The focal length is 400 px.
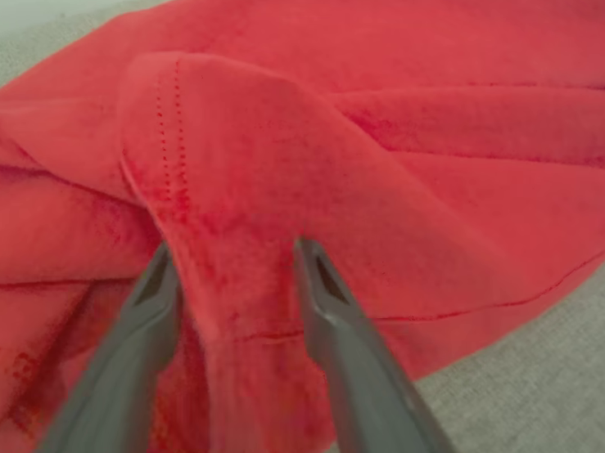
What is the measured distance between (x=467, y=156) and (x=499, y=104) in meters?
0.019

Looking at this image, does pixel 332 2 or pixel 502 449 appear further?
pixel 332 2

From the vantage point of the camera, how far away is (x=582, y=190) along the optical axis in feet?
0.531

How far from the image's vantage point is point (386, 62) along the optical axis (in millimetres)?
143

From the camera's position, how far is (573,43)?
165 mm

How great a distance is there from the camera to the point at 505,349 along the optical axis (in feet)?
0.459

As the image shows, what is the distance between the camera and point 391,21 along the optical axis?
0.150 metres

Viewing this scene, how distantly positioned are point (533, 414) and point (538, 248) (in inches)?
2.14

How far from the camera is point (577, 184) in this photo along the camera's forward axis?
0.161 m

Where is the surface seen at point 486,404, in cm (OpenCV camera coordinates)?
(5.5, 5.4, 12.9)

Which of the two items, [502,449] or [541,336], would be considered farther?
[541,336]

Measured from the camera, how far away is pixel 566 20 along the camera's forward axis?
16.6cm

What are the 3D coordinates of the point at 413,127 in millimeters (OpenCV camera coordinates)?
(35, -32, 138)

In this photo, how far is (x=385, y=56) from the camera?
0.144 meters

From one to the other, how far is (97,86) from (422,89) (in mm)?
109

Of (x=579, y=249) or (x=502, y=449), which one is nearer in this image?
(x=502, y=449)

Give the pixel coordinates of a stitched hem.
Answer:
[172, 129]

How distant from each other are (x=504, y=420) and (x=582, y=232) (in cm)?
7.6
